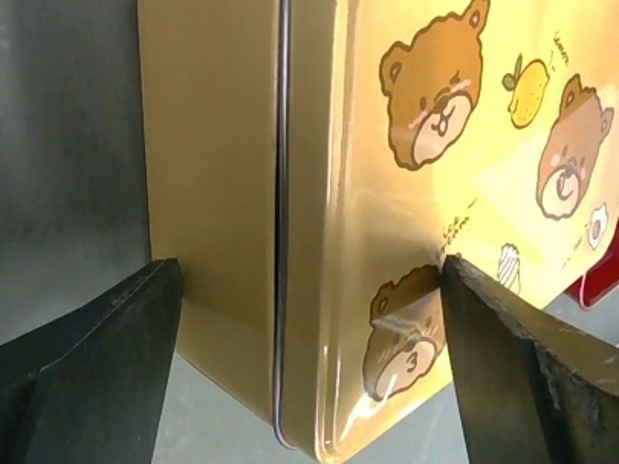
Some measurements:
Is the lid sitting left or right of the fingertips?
right
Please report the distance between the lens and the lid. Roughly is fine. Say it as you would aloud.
thirteen centimetres
